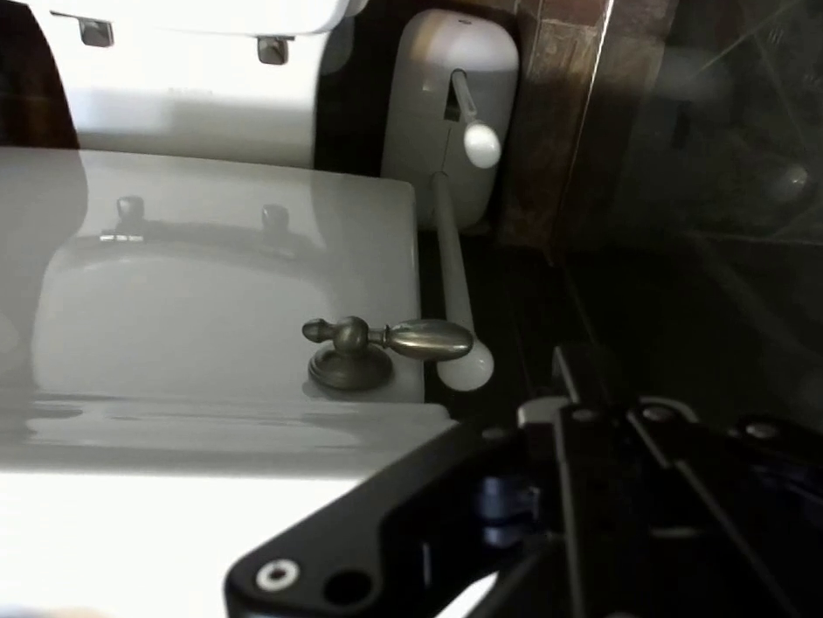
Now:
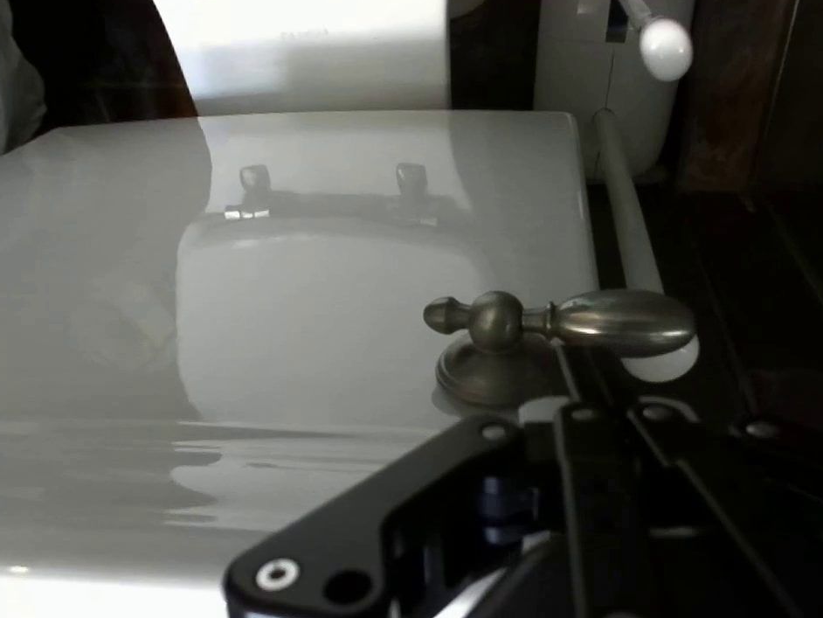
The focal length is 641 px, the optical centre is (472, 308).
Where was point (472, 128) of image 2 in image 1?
[330, 186]
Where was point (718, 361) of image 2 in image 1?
[517, 380]
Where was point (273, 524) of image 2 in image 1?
[214, 447]
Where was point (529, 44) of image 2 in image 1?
[381, 110]
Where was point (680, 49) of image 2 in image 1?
[492, 146]
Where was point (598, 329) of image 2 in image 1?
[414, 342]
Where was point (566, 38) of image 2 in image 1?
[412, 111]
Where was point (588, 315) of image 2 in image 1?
[408, 334]
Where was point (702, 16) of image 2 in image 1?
[518, 111]
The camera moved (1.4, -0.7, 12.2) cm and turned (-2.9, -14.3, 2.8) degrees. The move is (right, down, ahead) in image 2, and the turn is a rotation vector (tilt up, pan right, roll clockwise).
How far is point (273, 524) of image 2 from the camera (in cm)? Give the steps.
Same point in image 1: (214, 447)
Lens distortion: small
Corrected for the turn = (214, 447) rotated by (2.9, 14.3, -2.8) degrees = (393, 413)
Shift in x = 393 - 273 = 120 px
Pixels from centre = 393 - 472 = -79 px
Depth = (focal length × move right - pixels from centre × move ahead) / shift = (641 × 1.4 - (-79) × 12.2) / 120 = (897.4 - (-963.8)) / 120 = 1861.2 / 120 = 15.5 cm
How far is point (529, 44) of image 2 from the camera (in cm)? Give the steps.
Same point in image 1: (381, 110)
Lens distortion: small
Corrected for the turn = (381, 110) rotated by (2.9, 14.3, -2.8) degrees = (531, 76)
Shift in y = 76 - 44 = 32 px
Pixels from centre = 76 - 308 = -232 px
Depth = (focal length × move down - pixels from centre × move ahead) / shift = (641 × (-0.7) - (-232) × 12.2) / 32 = (-448.7 - (-2830.4)) / 32 = 2381.7 / 32 = 74.4 cm
